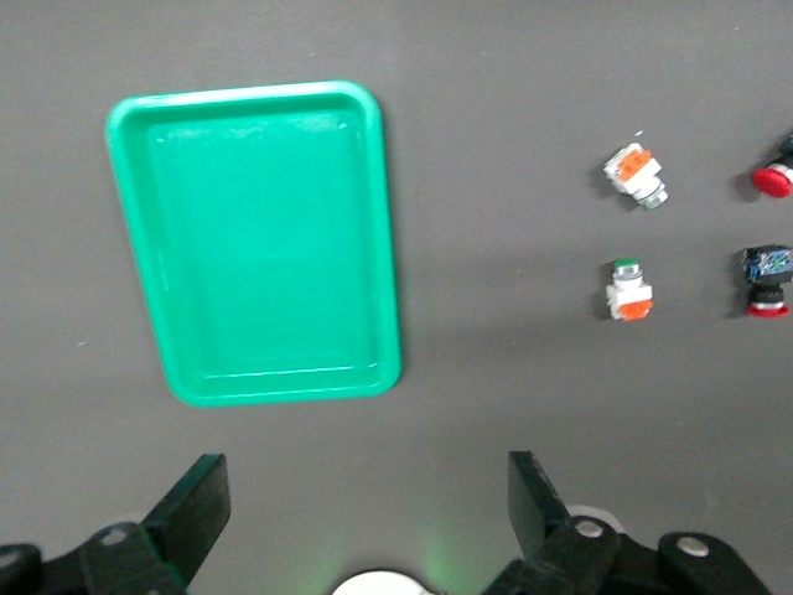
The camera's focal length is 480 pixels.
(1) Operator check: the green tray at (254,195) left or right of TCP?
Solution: left
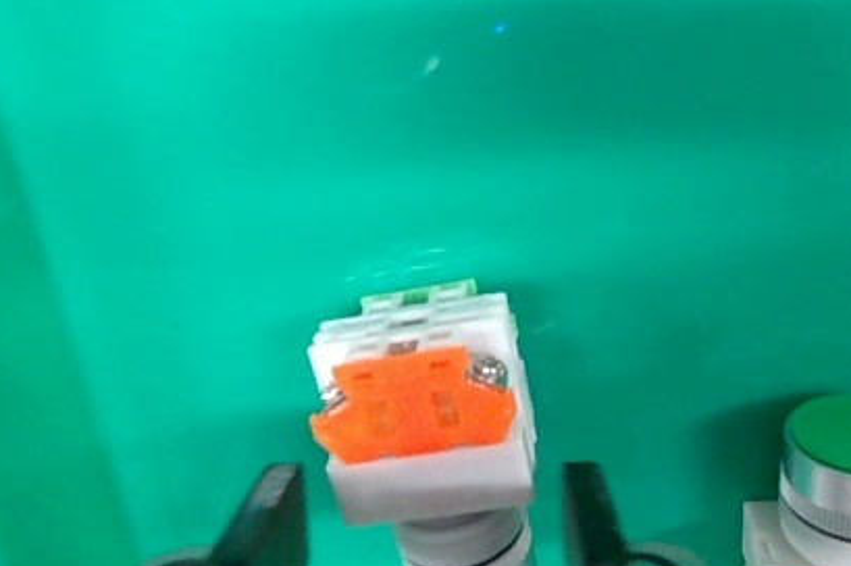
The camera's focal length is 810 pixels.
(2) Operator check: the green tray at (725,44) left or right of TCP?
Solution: right
